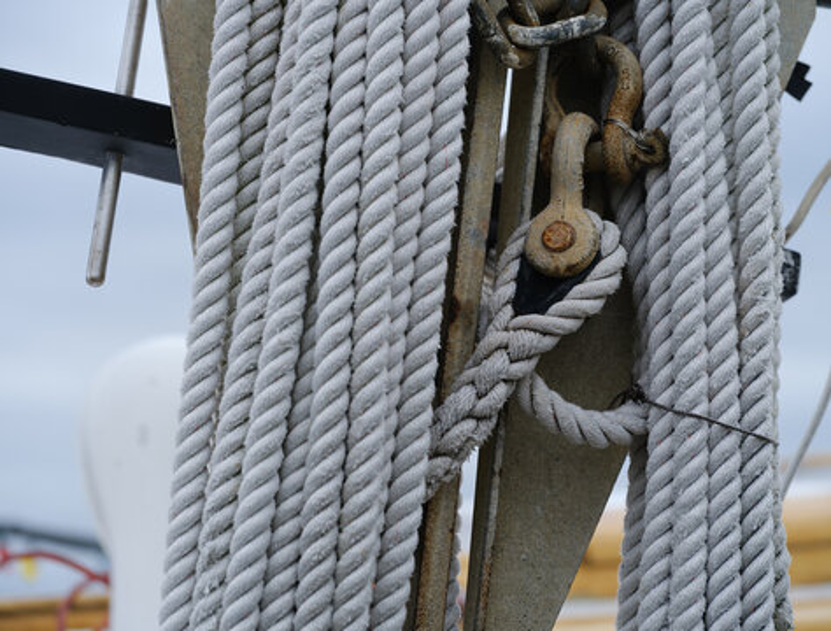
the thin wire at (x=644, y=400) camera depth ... 115.8 cm
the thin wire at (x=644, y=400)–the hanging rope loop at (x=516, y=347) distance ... 10.7 cm
